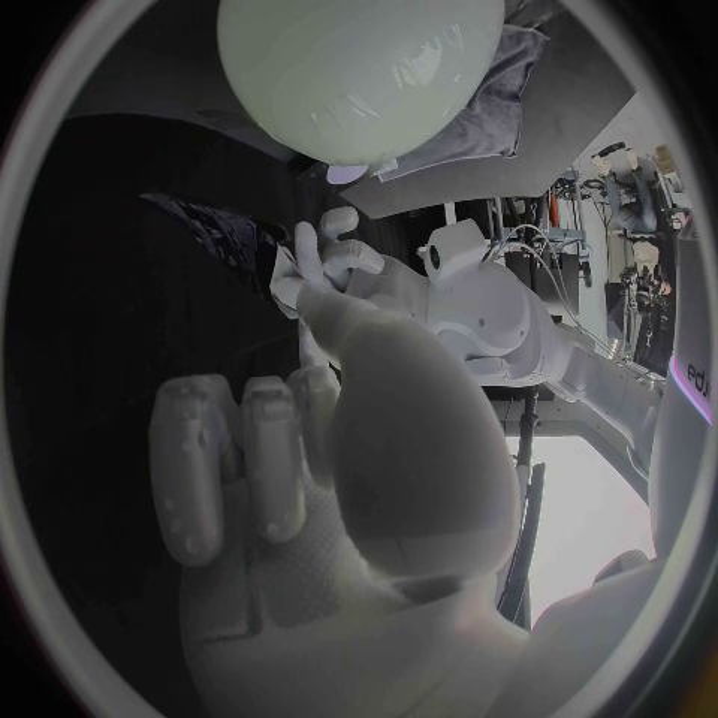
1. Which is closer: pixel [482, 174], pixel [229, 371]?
I'd say pixel [482, 174].
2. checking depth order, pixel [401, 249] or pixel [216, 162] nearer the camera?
Pixel [216, 162], by the look of it.
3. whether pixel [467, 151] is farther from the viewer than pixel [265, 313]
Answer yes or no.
no
